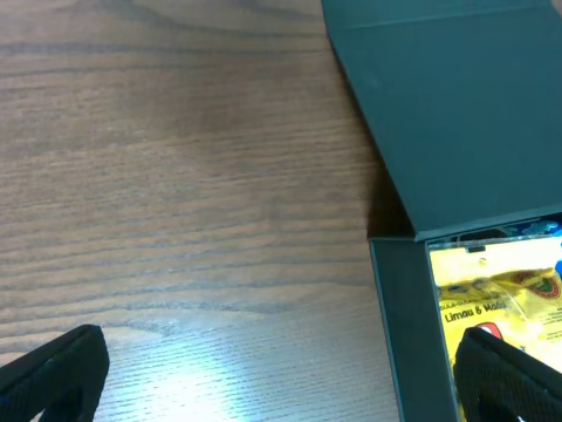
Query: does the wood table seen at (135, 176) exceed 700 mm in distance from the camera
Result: No
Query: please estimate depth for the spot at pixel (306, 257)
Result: Approx. 29 cm
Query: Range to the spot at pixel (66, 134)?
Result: Approx. 27 cm
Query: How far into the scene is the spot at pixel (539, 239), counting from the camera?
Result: Approx. 26 cm
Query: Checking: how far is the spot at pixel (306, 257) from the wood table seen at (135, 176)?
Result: Approx. 14 cm
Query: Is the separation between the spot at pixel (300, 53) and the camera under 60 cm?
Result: Yes
